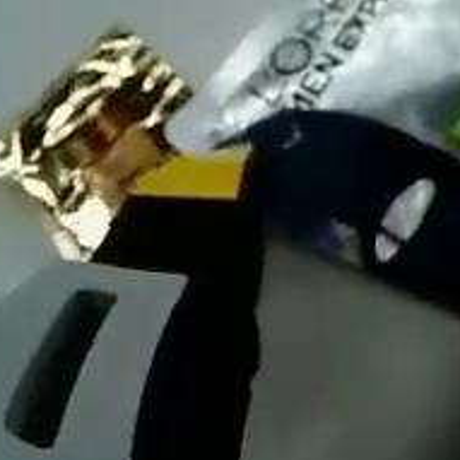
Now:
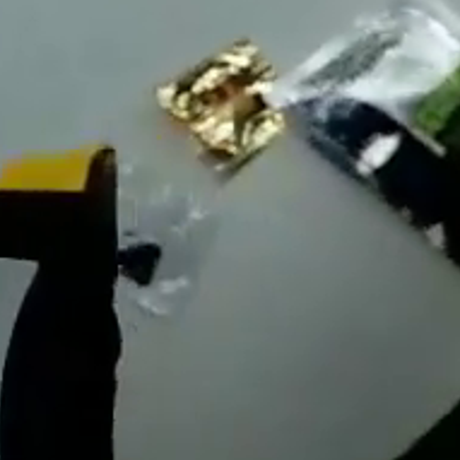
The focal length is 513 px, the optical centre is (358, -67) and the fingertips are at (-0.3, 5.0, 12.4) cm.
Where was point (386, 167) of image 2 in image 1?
[416, 236]
